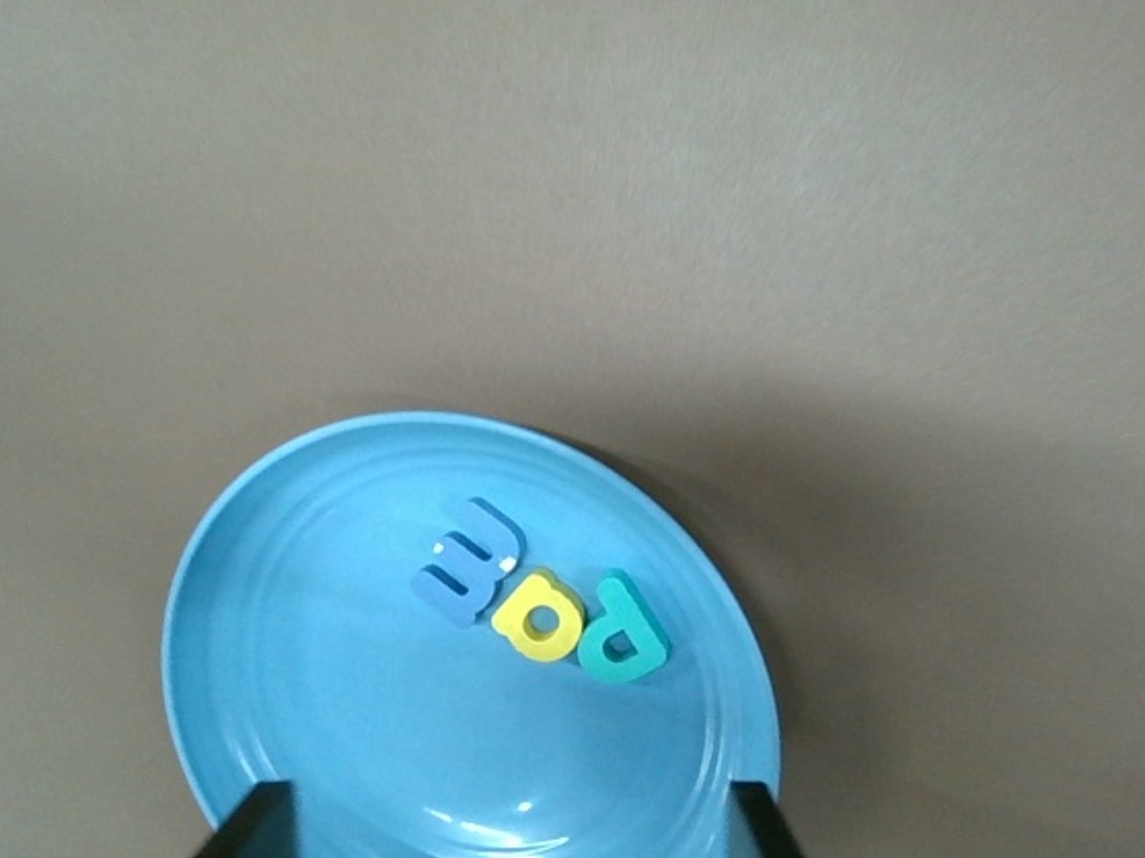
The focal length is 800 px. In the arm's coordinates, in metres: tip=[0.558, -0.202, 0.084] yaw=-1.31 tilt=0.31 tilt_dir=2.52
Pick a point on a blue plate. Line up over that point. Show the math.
Blue plate: at (512, 817)
Spot straight below the gripper: (590, 640)
Gap right in the picture ≈ -0.028 m
Gap up in the picture ≈ -0.070 m
Picture right, in the arm's axes = (cos(yaw), sin(yaw)) = (cos(-1.31), sin(-1.31)) = (0.258, -0.966)
Picture up, in the arm's axes = (-sin(yaw), cos(yaw)) = (0.966, 0.258)
Move = gap right · picture right + gap up · picture up = -0.028 · (0.258, -0.966) + (-0.070) · (0.966, 0.258) = (-0.075, 0.009) m
Goal = tip + move = (0.558, -0.202) + (-0.075, 0.009) = (0.483, -0.193) m
Length of the move = √((-0.075)² + 0.009²) = 0.076 m
Already lined up (within 0.02 m)? 0.076 ≥ 0.02, so no
